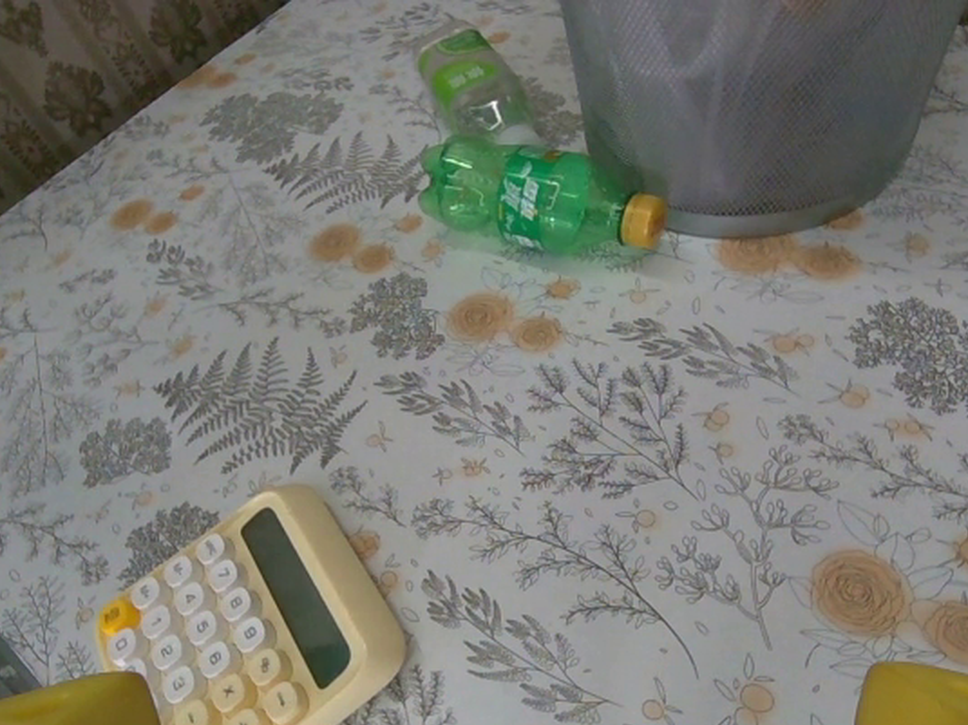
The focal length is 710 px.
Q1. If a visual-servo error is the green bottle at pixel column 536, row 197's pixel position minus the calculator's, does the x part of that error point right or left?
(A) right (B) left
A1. A

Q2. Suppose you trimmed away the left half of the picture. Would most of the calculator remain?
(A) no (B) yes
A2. A

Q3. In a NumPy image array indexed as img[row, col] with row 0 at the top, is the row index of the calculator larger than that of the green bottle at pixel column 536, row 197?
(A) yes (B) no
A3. A

